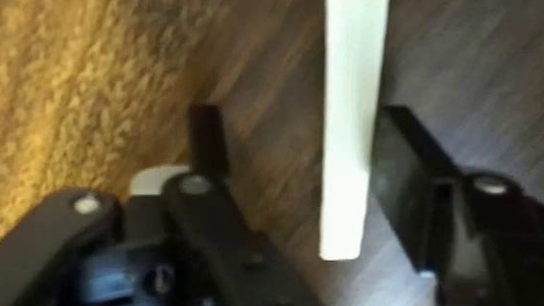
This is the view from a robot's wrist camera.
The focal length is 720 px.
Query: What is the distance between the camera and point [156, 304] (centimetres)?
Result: About 12.2 centimetres
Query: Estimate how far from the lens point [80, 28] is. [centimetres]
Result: About 16.0 centimetres
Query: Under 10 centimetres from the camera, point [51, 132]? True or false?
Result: False
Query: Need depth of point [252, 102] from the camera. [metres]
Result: About 0.176 metres
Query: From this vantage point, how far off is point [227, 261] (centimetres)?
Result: About 9.9 centimetres
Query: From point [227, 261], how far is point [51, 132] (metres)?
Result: About 0.094 metres
